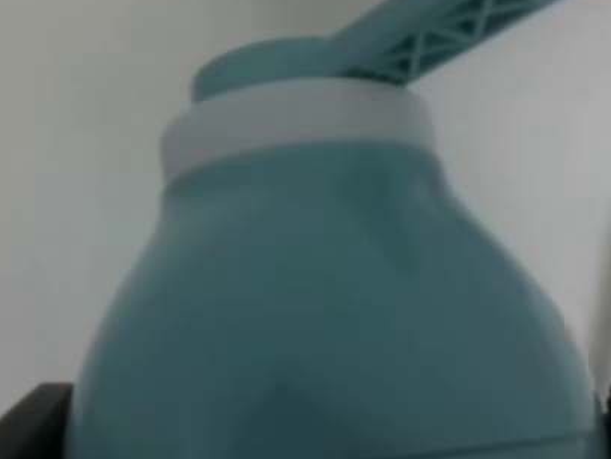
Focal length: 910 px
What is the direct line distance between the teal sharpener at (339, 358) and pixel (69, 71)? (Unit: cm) approx 25.4 centimetres
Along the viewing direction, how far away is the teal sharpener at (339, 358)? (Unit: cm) About 8.6 centimetres from the camera.
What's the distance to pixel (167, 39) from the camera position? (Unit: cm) Somewhere near 31.6 centimetres.
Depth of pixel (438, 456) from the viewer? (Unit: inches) I'd say 3.3 inches.
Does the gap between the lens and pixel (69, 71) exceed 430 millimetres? No.
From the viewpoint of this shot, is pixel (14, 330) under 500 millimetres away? Yes.
